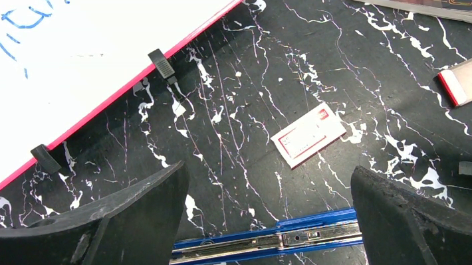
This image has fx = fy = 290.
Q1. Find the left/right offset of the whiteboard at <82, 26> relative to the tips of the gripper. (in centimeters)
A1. 17.6 cm to the left

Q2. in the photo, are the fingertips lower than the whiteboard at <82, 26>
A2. yes

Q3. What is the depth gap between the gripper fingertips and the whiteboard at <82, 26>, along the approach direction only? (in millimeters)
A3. 169 mm

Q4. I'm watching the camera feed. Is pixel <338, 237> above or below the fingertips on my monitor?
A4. below

